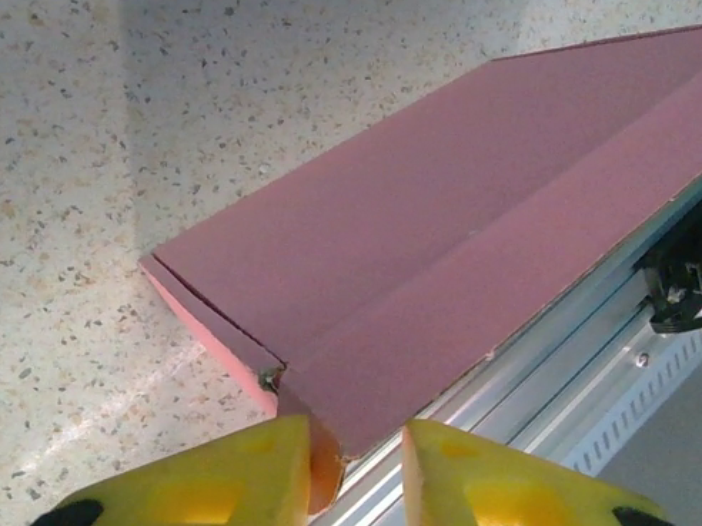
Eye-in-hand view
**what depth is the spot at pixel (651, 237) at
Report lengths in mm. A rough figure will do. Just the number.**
381

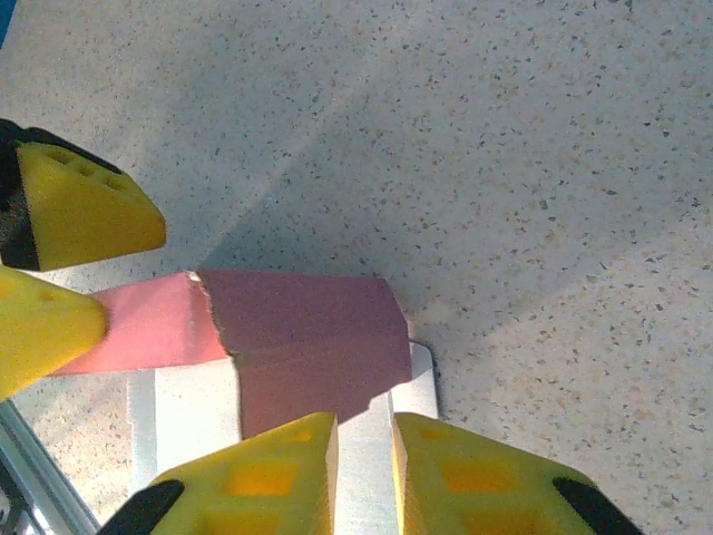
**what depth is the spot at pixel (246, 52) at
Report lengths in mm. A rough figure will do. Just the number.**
307

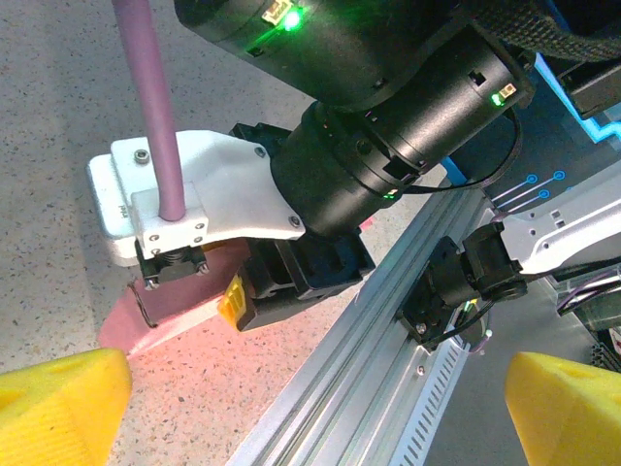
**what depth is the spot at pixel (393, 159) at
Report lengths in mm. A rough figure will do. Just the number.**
156

